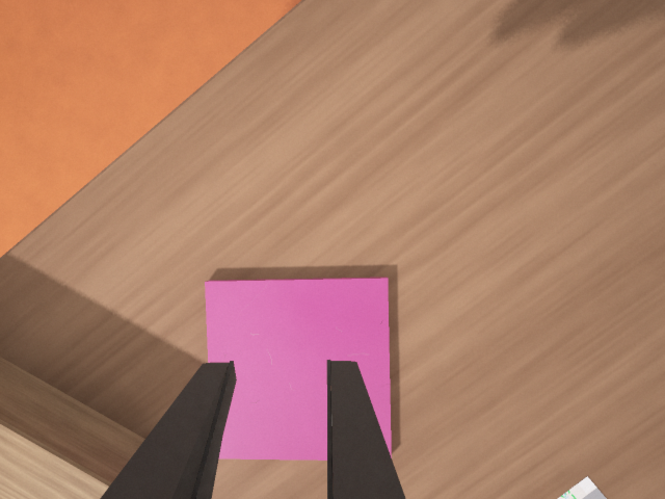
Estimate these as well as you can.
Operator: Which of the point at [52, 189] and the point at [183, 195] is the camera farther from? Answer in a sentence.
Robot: Seen from the camera, of the point at [52, 189] and the point at [183, 195] the further one is the point at [52, 189].
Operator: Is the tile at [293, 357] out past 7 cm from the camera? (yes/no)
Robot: Yes.
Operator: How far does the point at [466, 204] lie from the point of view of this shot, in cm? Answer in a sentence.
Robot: Seen from the camera, the point at [466, 204] lies at a depth of 16.1 cm.
